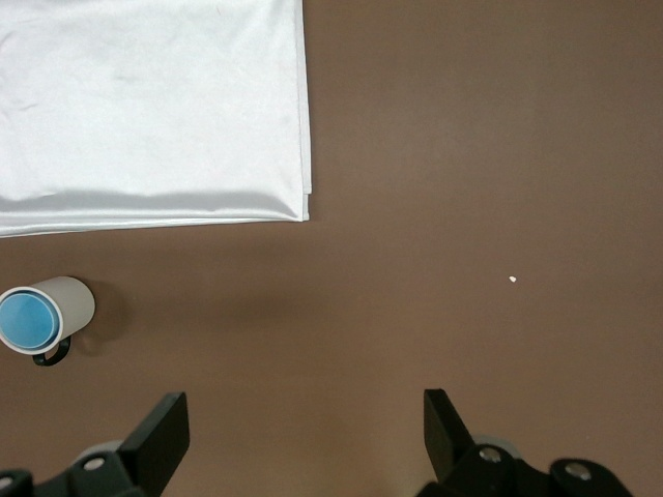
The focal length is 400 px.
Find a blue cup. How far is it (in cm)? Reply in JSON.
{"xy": [28, 318], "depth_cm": 50.8}
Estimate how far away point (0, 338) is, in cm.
51.2
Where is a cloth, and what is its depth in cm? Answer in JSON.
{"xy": [152, 113], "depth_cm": 56.9}
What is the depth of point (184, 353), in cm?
61.8
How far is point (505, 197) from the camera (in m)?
0.58
